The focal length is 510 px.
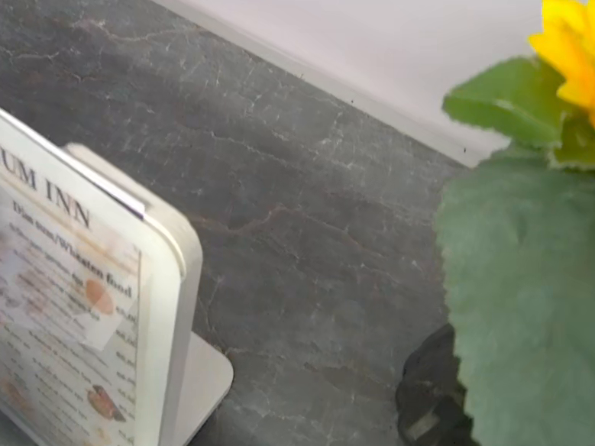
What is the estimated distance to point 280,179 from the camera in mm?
434

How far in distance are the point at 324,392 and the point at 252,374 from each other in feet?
0.160

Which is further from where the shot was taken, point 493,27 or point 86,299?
point 493,27

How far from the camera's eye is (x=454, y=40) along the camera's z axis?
423 millimetres

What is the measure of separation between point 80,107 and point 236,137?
0.481 ft

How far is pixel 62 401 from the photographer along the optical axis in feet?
0.806

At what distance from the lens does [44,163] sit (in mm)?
162

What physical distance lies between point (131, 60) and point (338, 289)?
29.7cm

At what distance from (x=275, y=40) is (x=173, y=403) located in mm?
392

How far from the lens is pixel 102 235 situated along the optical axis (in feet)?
0.536

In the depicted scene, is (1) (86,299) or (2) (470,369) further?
(1) (86,299)

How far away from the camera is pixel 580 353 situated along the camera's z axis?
0.122 metres

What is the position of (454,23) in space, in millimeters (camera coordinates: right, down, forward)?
(120, -145, 417)

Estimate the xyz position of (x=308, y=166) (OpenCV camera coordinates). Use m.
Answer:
(0.008, -0.045, 0.446)

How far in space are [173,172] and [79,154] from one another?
0.878ft

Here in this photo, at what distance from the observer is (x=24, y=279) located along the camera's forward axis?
0.205 metres

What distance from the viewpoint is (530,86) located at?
0.526 ft

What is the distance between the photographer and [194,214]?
405 millimetres

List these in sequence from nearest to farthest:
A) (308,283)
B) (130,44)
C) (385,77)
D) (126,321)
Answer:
(126,321), (308,283), (385,77), (130,44)

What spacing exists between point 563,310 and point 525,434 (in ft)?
0.100

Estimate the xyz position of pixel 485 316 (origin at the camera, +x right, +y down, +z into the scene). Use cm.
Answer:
(4.6, 2.2, 13.3)

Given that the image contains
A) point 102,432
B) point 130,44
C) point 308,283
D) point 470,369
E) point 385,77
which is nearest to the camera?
point 470,369

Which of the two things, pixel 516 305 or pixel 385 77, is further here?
pixel 385 77
